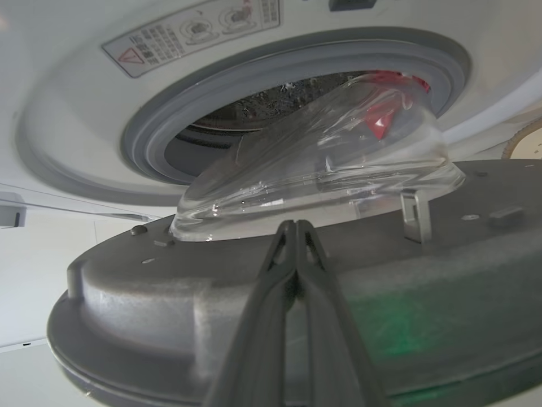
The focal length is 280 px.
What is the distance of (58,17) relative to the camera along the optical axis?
11.1 centimetres

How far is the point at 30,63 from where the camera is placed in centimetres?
13.0

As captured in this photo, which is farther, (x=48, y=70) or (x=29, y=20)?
(x=48, y=70)

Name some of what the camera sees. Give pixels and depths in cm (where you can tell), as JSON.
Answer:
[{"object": "door", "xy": [489, 266]}, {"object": "washing machine", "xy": [66, 112], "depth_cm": 17.4}]

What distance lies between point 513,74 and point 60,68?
0.959 ft

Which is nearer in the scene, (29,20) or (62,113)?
(29,20)

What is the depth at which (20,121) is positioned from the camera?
0.170m

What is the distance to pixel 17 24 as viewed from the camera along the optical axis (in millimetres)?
108

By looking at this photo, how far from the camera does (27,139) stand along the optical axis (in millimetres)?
191

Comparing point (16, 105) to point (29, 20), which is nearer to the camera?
point (29, 20)

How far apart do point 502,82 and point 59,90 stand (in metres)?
0.304

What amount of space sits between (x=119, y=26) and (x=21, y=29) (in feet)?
0.115

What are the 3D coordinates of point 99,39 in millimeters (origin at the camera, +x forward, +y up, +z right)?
(127, 71, -74)

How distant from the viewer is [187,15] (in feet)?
0.407

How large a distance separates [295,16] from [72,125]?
0.155 meters

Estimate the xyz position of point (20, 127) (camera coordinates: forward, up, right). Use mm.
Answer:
(176, 46, -152)

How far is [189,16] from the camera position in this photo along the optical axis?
12.5 centimetres

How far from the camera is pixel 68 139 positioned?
20.4cm
